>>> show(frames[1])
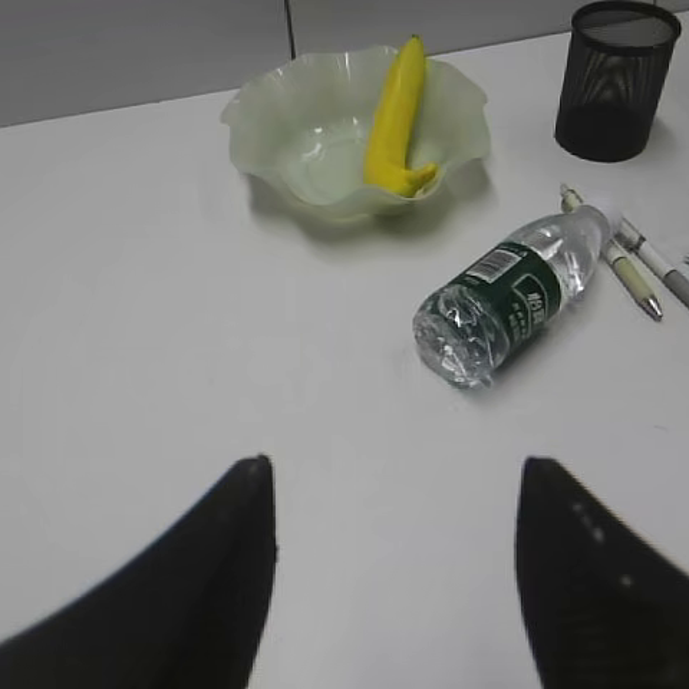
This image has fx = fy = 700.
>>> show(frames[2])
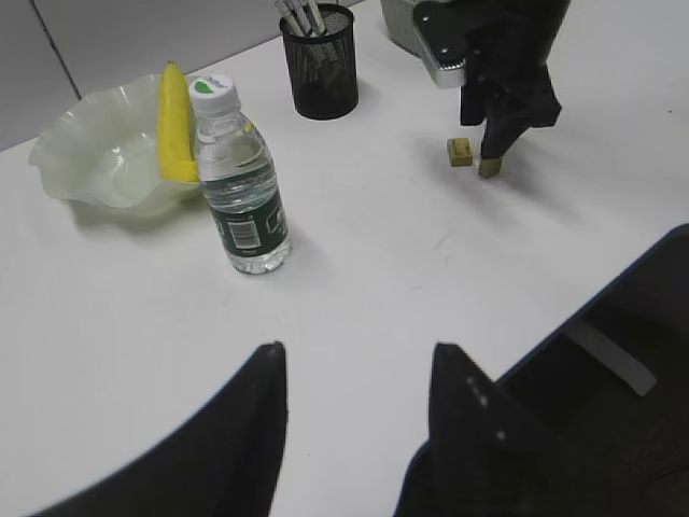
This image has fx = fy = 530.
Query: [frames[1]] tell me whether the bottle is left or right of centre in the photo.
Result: Right.
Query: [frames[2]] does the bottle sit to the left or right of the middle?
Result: Left.
